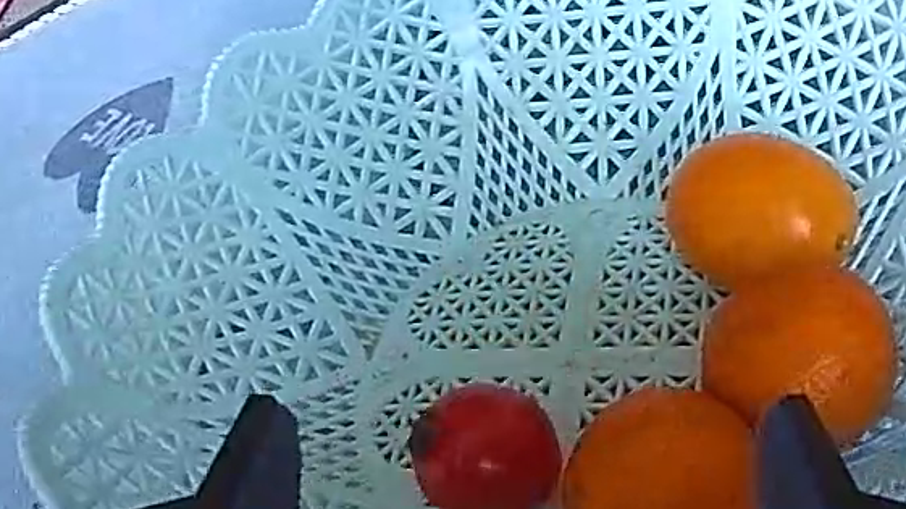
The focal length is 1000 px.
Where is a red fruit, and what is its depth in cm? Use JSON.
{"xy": [480, 448], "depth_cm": 18.6}
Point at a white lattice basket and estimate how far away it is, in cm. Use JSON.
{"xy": [409, 199], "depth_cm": 26.5}
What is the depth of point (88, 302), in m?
0.211
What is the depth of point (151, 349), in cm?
21.5
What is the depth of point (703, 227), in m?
0.212
